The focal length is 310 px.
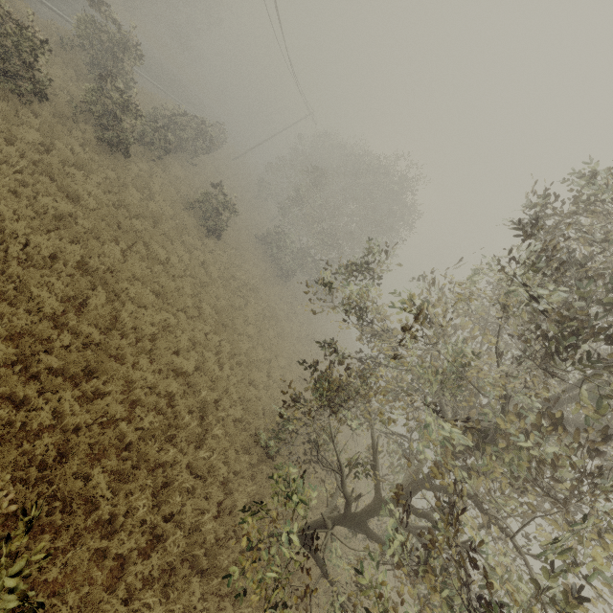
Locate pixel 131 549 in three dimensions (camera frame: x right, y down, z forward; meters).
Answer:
(-3.69, 5.13, 6.48)

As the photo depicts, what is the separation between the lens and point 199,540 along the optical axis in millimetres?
7238

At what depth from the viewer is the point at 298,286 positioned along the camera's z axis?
1298 inches

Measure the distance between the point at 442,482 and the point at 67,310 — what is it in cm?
964

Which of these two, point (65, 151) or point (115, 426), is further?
point (65, 151)

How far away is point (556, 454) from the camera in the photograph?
3.89m

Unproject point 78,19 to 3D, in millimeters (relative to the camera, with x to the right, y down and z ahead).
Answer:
(-10638, -13359, 14273)

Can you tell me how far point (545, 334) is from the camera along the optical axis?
153 inches

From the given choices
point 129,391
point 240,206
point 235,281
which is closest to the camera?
point 129,391

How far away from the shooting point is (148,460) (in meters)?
7.56

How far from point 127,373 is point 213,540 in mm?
4980

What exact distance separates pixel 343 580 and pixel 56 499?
1056 centimetres

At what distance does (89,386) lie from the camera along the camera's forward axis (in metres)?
7.33

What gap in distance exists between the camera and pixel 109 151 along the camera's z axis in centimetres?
1410

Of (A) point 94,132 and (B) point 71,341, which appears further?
(A) point 94,132

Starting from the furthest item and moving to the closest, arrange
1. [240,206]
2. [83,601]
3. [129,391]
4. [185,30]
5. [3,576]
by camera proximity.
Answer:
[185,30], [240,206], [129,391], [83,601], [3,576]

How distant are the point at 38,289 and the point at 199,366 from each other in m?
5.53

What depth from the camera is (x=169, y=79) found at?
3312cm

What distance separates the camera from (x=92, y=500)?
635cm

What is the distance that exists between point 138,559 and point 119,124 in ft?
52.3

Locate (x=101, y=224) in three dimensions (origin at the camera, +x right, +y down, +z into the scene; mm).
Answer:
(-6913, -2755, 10312)

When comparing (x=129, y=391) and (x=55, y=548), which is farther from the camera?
(x=129, y=391)
